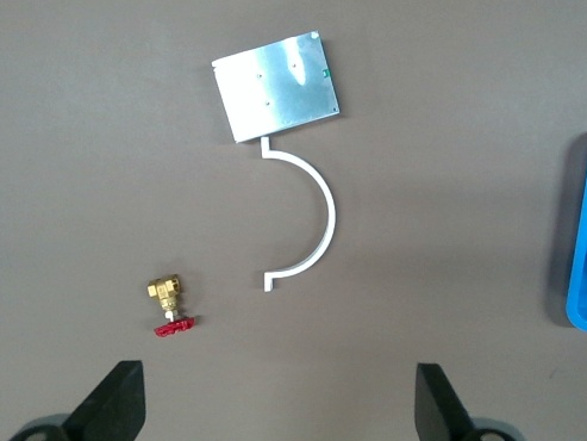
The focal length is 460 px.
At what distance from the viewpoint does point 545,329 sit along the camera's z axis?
62.5 cm

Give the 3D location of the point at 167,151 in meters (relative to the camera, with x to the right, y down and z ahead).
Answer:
(-0.162, -0.088, 0.598)

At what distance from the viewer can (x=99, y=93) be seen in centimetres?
58.8

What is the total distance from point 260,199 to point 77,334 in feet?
1.034

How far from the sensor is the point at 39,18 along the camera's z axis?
1.885 feet

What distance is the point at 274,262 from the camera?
2.030ft

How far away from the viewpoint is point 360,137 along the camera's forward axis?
1.929 feet

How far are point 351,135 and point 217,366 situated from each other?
0.364 m

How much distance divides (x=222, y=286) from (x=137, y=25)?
1.145 ft

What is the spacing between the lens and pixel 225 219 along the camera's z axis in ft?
2.004

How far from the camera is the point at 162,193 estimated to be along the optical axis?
0.607 meters

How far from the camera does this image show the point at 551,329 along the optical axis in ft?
2.048

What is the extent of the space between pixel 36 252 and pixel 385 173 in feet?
1.558

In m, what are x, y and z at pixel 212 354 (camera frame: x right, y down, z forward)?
(-0.112, 0.185, 0.643)

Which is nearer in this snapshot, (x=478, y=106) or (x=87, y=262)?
(x=478, y=106)

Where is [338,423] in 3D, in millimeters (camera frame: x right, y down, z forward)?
(64, 289, 656)

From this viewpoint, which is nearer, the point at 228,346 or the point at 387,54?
the point at 387,54

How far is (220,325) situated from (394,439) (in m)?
0.298

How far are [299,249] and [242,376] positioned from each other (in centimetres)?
19.7

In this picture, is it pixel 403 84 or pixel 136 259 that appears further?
pixel 136 259

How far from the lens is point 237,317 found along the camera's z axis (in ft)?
2.077
